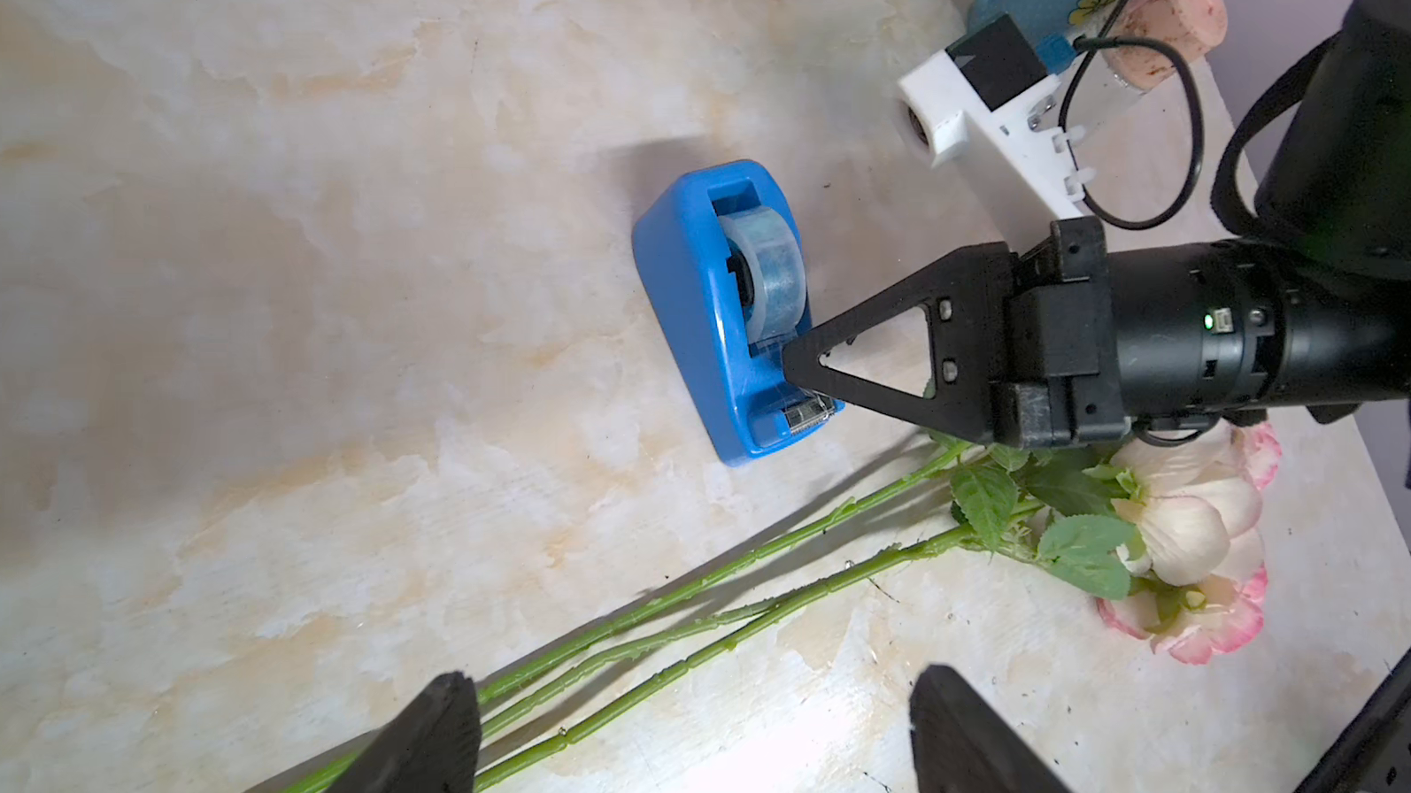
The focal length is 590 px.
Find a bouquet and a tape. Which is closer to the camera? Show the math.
Bouquet: at (1183, 529), depth: about 29.6 cm
Tape: at (687, 293), depth: about 24.7 cm
Comparison: 24.7 < 29.6
Closer: tape
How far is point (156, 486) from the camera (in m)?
0.19
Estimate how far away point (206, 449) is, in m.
0.20
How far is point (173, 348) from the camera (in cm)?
20.3
